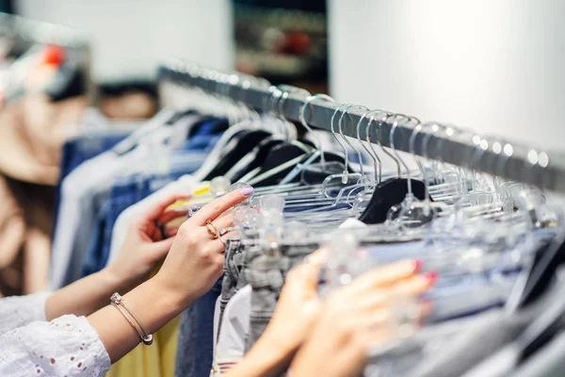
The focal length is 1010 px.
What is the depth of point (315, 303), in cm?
149.3
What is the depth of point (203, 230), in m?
1.826
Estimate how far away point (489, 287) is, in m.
1.451
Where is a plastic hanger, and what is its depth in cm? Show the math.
Pixel: (390, 189)
Edges: (380, 222), (406, 117)
Size in the image = √((406 - 380)² + (222 - 117)²) = 108 px
Physical size ≈ 19.0 cm
Depth = focal length · physical size / size in the image = 1010 · 19.0 / 108 = 177.7 cm
